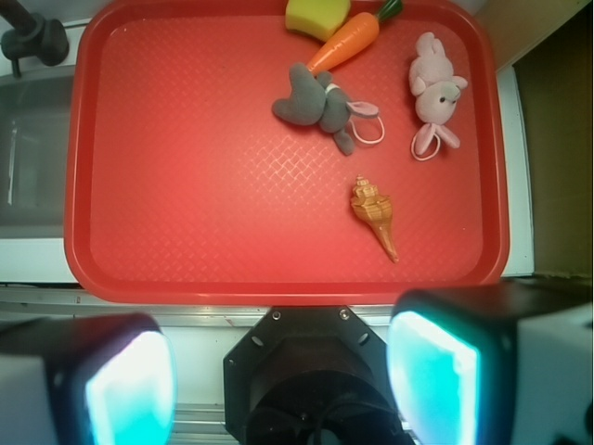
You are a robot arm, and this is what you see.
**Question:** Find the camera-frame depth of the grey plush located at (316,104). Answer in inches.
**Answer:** Maybe 10.2 inches.

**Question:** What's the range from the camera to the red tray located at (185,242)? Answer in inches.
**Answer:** That's 11.2 inches.

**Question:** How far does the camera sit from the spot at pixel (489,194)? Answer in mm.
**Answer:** Around 285 millimetres.

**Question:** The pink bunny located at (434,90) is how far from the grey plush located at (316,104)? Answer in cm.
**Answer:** It's about 10.8 centimetres.

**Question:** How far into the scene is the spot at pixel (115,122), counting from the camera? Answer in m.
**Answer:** The spot at pixel (115,122) sits about 0.290 metres away.

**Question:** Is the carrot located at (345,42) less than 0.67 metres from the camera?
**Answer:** Yes.

